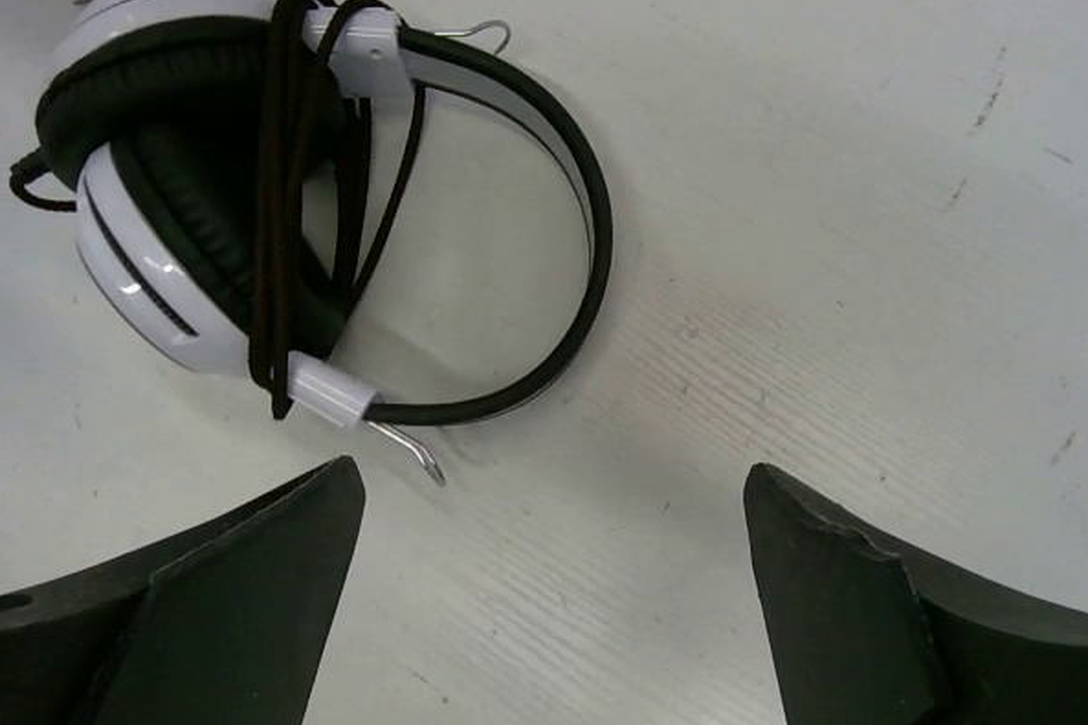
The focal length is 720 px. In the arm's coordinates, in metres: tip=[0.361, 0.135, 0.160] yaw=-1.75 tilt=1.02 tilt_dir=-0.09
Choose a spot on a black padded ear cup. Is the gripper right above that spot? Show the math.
Black padded ear cup: pixel (188, 178)
Spot straight below the gripper: (615, 485)
Offset right in the picture ≈ -0.127 m
Offset up in the picture ≈ 0.093 m
Picture right, in the arm's axes = (cos(yaw), sin(yaw)) = (cos(-1.75), sin(-1.75)) = (-0.178, -0.984)
Picture up, in the arm's axes = (-sin(yaw), cos(yaw)) = (0.984, -0.178)
Move = offset right · picture right + offset up · picture up = -0.127 · (-0.178, -0.984) + 0.093 · (0.984, -0.178) = (0.114, 0.108) m
Target = tip + move = (0.361, 0.135) + (0.114, 0.108) = (0.475, 0.243) m
Distance to move = √(0.114² + 0.108²) = 0.157 m
Lined up (within 0.02 m)? 0.157 ≥ 0.02, so no
